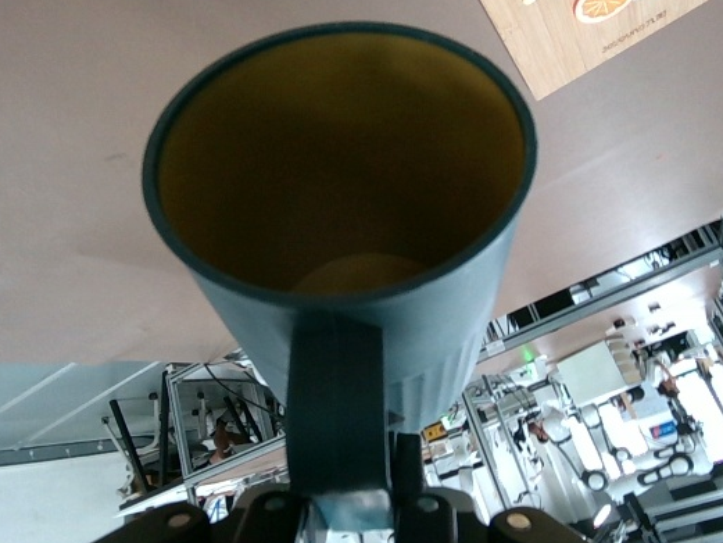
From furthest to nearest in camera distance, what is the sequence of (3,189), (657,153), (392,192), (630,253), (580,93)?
(630,253) → (657,153) → (580,93) → (3,189) → (392,192)

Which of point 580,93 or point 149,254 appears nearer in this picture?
point 580,93

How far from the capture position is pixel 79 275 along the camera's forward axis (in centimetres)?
71.3

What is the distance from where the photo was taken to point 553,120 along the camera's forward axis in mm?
704

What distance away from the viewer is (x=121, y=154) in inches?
21.15

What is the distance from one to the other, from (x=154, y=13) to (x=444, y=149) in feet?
1.16

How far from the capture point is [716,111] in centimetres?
82.9

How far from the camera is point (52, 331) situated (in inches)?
32.82

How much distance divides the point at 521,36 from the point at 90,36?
379 millimetres

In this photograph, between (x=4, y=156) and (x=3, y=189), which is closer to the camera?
(x=4, y=156)

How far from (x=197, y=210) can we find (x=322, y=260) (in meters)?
0.06

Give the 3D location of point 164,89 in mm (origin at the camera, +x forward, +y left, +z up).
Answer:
(479, 170, 158)

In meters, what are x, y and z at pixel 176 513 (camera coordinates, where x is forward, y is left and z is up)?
(0.114, 0.039, -0.051)

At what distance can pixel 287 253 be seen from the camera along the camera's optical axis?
179mm

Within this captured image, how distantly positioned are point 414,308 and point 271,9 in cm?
40.7

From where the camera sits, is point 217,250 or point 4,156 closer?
point 217,250

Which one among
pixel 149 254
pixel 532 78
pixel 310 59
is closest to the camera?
pixel 310 59

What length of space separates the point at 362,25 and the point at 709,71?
0.78 meters

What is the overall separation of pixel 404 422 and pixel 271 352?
0.05 metres

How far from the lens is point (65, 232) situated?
0.62 metres

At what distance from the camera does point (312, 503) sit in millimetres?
119

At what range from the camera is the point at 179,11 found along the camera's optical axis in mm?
416

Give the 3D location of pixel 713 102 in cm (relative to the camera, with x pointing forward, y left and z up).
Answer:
(79.8, -54.7, 26.3)
